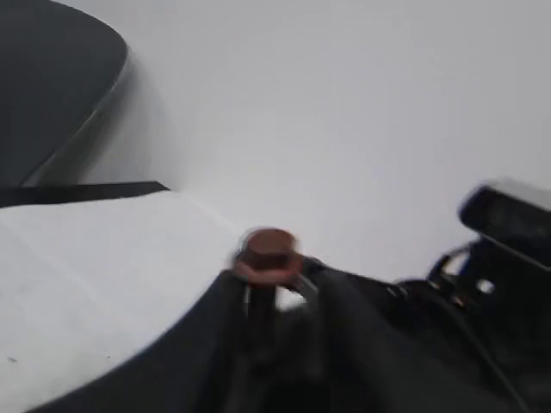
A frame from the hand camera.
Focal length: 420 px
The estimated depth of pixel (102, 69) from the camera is 86.1 cm.
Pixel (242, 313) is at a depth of 11.2 cm.
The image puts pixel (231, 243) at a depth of 76.0 cm.
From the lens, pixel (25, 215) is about 56.6 cm away.
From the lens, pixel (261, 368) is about 11.7 cm away.
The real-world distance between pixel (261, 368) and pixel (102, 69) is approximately 86.9 cm.
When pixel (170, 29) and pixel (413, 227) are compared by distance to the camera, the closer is pixel (413, 227).
